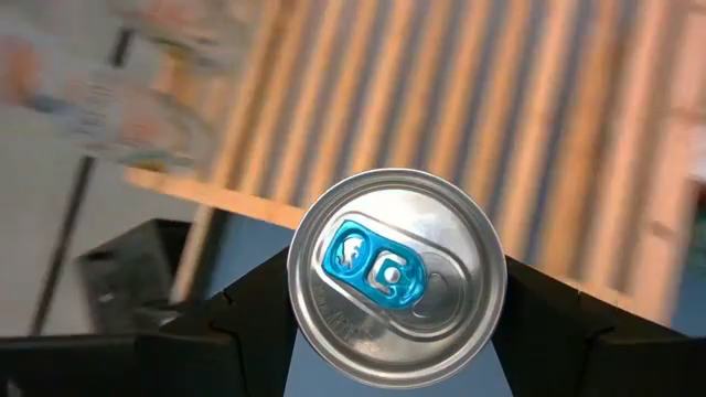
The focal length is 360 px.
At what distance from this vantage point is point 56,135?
0.178 metres

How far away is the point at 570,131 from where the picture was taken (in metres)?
0.247

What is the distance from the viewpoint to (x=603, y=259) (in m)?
0.225

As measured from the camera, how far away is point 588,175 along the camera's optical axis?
239 mm

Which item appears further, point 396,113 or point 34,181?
point 34,181

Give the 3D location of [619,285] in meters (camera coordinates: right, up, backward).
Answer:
(0.164, -0.052, -0.221)

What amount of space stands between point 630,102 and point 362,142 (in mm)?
188

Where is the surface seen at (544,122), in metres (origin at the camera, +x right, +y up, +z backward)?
(0.133, 0.056, -0.252)

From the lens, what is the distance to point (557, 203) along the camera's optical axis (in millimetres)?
239

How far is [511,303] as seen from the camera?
0.281 ft

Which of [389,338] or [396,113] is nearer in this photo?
[389,338]

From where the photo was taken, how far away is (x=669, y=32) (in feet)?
0.807

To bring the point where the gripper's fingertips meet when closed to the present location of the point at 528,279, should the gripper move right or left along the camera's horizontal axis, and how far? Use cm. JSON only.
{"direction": "right", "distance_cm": 3.0}

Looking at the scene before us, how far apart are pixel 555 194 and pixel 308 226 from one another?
0.211 metres

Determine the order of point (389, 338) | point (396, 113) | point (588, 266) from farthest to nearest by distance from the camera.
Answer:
1. point (396, 113)
2. point (588, 266)
3. point (389, 338)

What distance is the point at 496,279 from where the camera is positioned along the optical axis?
0.086m

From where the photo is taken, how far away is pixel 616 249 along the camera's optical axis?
22.4cm

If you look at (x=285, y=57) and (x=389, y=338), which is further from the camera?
(x=285, y=57)

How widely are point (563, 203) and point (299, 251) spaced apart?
0.213 meters

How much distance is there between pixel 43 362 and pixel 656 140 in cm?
30.9

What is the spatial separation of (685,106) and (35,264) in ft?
7.118

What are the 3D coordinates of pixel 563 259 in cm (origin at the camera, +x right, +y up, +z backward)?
(13.4, -3.7, -23.0)

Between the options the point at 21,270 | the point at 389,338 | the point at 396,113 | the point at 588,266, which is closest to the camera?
the point at 389,338

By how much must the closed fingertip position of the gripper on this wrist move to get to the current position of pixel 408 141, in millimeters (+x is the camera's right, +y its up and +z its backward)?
(29, 64, -159)

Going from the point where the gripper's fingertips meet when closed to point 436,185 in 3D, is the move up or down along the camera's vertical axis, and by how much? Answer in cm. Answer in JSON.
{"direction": "up", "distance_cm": 2.3}

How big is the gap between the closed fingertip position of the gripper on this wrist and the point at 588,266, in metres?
0.183
